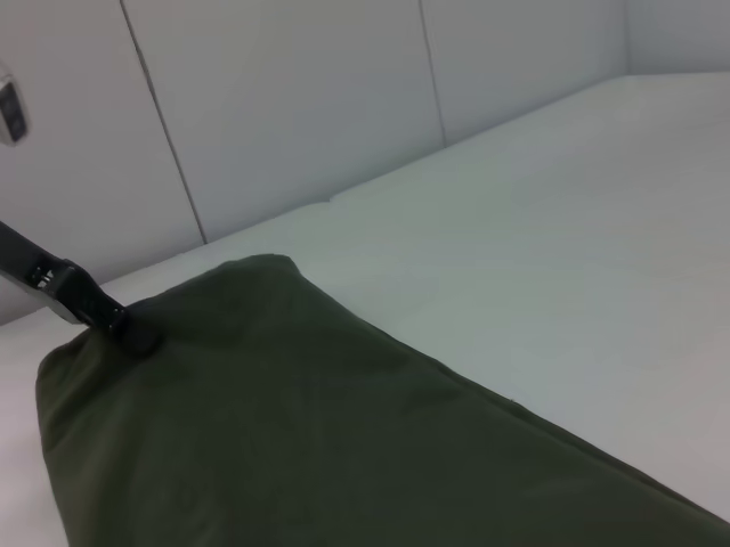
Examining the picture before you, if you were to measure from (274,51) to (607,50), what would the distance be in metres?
0.574

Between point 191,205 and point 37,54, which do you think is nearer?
point 37,54

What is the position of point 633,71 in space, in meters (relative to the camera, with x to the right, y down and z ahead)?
(0.425, -0.334, 1.132)

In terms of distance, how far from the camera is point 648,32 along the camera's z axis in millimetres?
1077

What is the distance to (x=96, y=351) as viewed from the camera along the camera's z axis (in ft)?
1.752

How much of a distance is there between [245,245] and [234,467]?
431mm

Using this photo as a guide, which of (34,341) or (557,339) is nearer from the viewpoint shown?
(557,339)

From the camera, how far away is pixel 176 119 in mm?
800

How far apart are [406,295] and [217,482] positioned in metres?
0.234

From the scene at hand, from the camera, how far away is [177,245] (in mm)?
836

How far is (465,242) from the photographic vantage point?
2.102 feet

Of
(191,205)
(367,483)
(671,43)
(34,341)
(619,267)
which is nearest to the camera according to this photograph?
(367,483)

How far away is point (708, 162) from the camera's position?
0.682m

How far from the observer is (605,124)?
901 millimetres

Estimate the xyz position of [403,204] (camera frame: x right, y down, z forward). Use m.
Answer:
(0.036, -0.083, 0.793)

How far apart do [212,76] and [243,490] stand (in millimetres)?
573

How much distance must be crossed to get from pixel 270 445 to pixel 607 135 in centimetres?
63.5

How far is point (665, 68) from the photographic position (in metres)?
1.075

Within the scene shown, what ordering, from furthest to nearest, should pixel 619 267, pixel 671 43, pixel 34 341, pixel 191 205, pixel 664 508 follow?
pixel 671 43
pixel 191 205
pixel 34 341
pixel 619 267
pixel 664 508

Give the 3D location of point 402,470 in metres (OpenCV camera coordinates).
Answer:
(0.016, 0.099, 0.354)

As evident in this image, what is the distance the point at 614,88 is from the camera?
3.529ft

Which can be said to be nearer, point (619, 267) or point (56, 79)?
point (619, 267)

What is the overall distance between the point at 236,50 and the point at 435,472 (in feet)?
2.050
